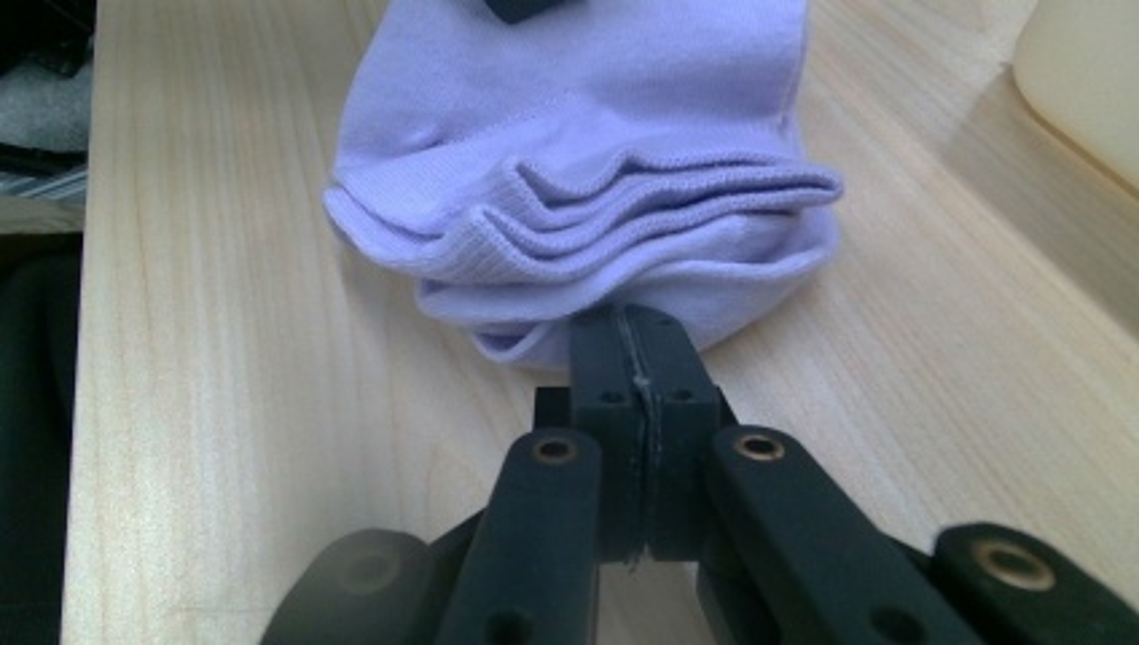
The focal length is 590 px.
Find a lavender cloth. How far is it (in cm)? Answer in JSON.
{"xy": [570, 173], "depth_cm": 9.1}
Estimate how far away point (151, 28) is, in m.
0.188
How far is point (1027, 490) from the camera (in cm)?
9.9
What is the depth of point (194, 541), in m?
0.107
